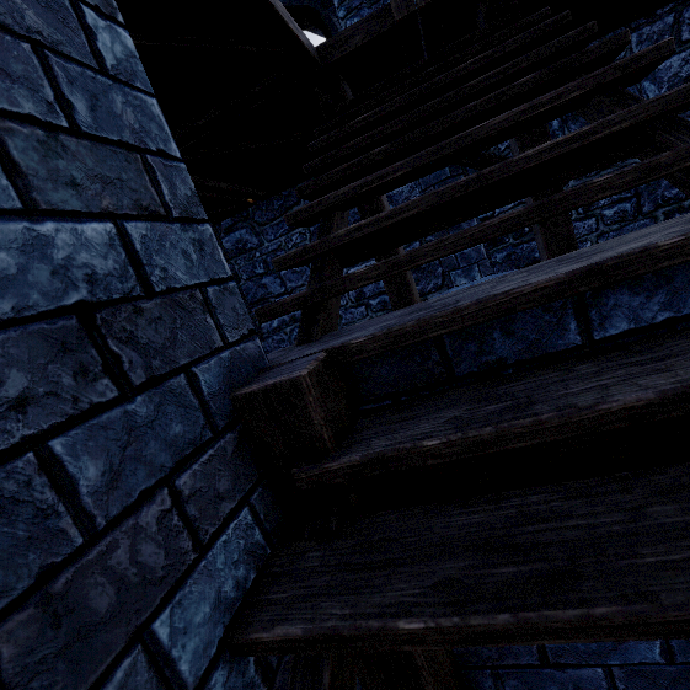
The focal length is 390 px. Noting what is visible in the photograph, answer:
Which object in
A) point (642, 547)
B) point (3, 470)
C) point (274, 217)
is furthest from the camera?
point (274, 217)

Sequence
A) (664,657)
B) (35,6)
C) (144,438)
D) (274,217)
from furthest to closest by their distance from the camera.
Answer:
(274,217), (664,657), (35,6), (144,438)

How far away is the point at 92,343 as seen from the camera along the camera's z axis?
771 millimetres

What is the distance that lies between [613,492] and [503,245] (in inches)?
223

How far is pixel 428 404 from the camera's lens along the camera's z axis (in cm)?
112

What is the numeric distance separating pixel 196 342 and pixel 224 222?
654 centimetres

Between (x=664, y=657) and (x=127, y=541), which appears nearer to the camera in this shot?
(x=127, y=541)

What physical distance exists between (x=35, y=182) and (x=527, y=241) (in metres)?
6.10

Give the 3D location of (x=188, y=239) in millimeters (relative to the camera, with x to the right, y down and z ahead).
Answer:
(-442, -300, 1138)

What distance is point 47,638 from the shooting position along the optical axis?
0.57 metres

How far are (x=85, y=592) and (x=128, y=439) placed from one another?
256 mm

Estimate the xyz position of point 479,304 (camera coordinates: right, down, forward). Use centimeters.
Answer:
(35, -11, 103)

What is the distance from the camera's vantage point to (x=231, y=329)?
120 centimetres

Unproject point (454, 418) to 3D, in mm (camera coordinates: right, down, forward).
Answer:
(274, 184, 971)

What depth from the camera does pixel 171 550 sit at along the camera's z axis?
2.58 feet

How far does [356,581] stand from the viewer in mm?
835

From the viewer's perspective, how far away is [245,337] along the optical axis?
1.25 metres

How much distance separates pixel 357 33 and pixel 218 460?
348cm

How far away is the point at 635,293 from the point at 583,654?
1238mm

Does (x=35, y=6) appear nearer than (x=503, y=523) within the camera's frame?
No

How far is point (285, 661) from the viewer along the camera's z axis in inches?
38.7

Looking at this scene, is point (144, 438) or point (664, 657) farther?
point (664, 657)

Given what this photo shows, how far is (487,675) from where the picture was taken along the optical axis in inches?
56.5
